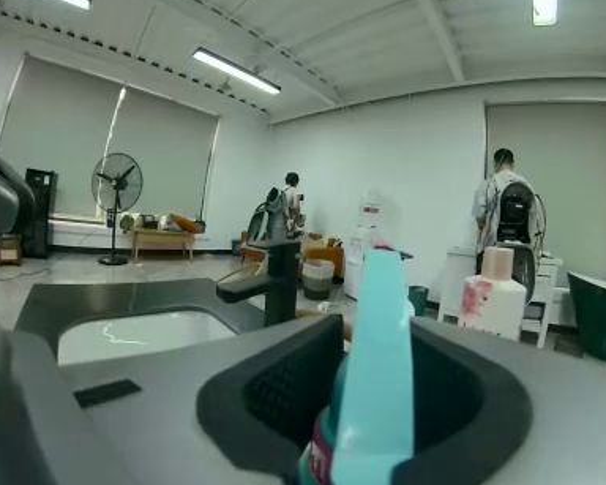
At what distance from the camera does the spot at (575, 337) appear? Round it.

1.29 meters

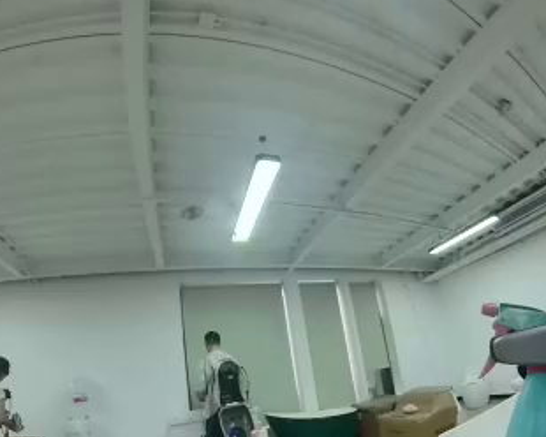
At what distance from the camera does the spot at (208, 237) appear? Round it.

3.37 meters

